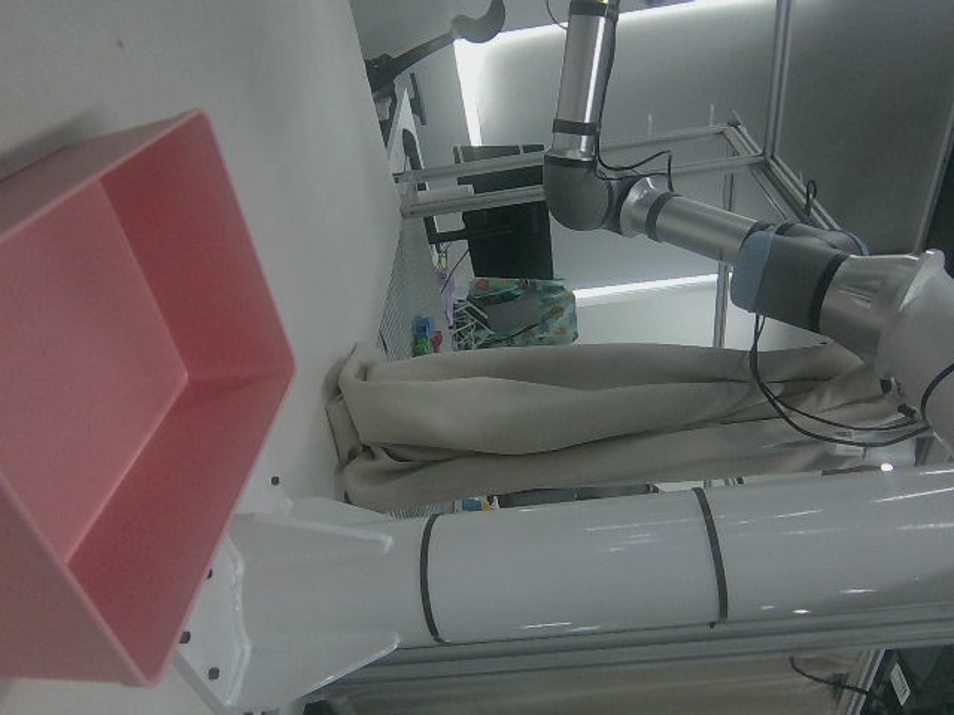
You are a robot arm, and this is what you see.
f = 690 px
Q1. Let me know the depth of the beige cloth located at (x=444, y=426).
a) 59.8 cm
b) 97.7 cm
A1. b) 97.7 cm

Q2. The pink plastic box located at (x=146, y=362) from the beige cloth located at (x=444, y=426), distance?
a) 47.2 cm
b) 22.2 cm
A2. a) 47.2 cm

